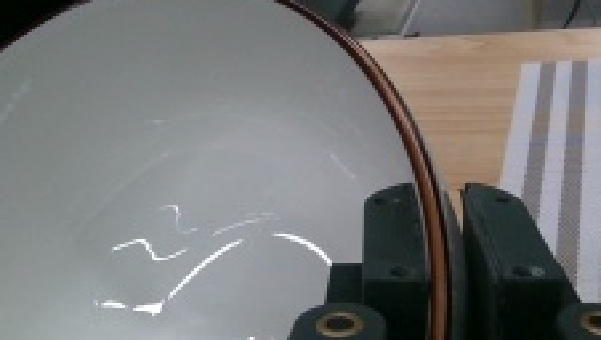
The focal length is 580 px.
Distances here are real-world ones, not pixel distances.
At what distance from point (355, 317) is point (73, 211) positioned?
0.14 metres

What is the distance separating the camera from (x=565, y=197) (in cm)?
31.8

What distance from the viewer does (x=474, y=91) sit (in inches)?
16.78

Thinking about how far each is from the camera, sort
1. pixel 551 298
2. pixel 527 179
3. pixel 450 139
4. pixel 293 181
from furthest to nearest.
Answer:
pixel 450 139
pixel 527 179
pixel 293 181
pixel 551 298

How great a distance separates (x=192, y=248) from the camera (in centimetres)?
18.1

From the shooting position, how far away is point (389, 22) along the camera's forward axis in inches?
79.96

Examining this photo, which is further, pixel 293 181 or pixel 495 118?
pixel 495 118

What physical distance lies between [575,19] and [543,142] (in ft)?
5.14

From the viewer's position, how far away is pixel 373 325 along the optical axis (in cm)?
6.9

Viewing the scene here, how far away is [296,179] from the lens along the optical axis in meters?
0.17

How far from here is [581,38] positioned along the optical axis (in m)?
0.44

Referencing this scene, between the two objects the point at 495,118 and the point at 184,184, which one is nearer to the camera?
the point at 184,184

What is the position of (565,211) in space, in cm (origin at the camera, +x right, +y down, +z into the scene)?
(15.1, 2.3, 31.0)

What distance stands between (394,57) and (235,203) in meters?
0.35

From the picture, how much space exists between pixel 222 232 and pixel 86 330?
0.05 m

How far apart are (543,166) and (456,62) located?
0.496 feet

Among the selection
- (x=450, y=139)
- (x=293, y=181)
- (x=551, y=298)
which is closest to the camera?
(x=551, y=298)

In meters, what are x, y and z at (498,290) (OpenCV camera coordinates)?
(0.026, 0.016, 0.071)

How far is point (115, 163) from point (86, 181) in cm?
1.0

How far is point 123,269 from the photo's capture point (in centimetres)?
18.4

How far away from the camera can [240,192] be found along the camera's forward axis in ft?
0.59

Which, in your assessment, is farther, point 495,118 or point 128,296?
point 495,118

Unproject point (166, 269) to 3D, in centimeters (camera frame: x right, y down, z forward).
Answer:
(-3.9, 3.0, 18.1)
